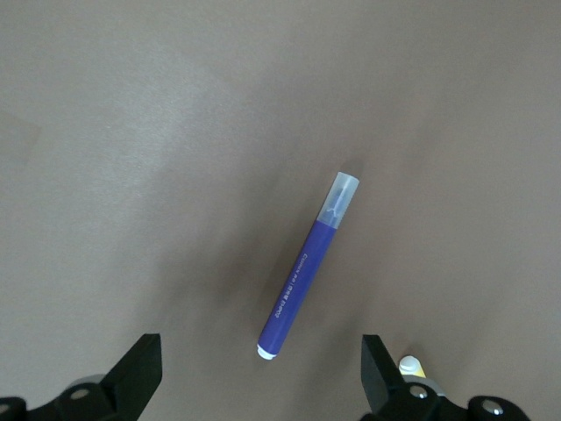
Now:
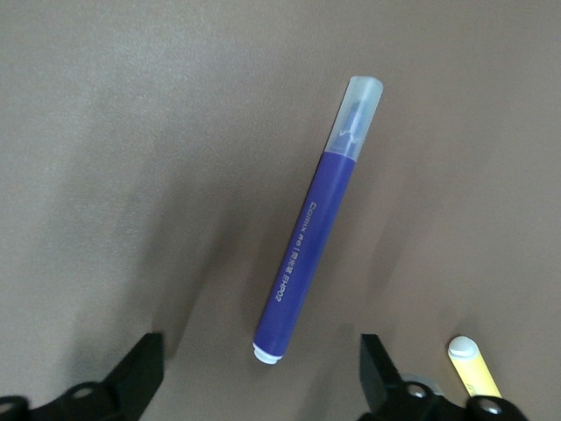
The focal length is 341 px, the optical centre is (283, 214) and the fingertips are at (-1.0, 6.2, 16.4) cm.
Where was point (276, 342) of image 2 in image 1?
[273, 344]
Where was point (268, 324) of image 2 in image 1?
[269, 332]
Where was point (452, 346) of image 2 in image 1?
[402, 363]
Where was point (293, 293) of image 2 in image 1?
[287, 312]
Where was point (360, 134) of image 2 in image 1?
[341, 211]
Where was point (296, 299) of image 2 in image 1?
[290, 316]
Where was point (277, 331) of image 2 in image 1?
[274, 337]
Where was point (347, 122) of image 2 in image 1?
[332, 203]
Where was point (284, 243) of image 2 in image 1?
[283, 279]
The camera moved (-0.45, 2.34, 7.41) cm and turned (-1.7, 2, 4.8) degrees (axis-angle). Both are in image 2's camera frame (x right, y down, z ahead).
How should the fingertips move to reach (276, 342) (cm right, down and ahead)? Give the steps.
Same point in image 1: (273, 344)
Lens distortion: small
Without the rotation = (273, 344) rotated by (1.7, -2, -4.8) degrees = (272, 334)
Shift in y = 334 − 342 = -8 px, too small to triangulate
Depth ≈ 15.0 cm
Right of the camera = (x − centre x) × depth ÷ focal length = (276 − 283) × 15.0 ÷ 341 = -0.3 cm
Down from the camera = (y − centre y) × depth ÷ focal length = (342 − 214) × 15.0 ÷ 341 = 5.6 cm
From the fingertips = (right, down, depth) − fingertips = (-0.3, 5.6, 15.0) − (-1.0, 6.2, 16.4) = (0.7, -0.6, -1.4) cm
Between the fingers? yes
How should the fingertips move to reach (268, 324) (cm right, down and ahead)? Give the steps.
Same point in image 1: (269, 332)
Lens distortion: small
Without the rotation = (269, 332) rotated by (1.7, -2, -4.8) degrees = (267, 322)
Shift in y = 322 − 324 = -2 px, too small to triangulate
Depth ≈ 15.1 cm
Right of the camera = (x − centre x) × depth ÷ focal length = (268 − 283) × 15.1 ÷ 341 = -0.7 cm
Down from the camera = (y − centre y) × depth ÷ focal length = (324 − 214) × 15.1 ÷ 341 = 4.9 cm
From the fingertips = (right, down, depth) − fingertips = (-0.7, 4.9, 15.1) − (-1.0, 6.2, 16.4) = (0.3, -1.3, -1.3) cm
Between the fingers? maybe
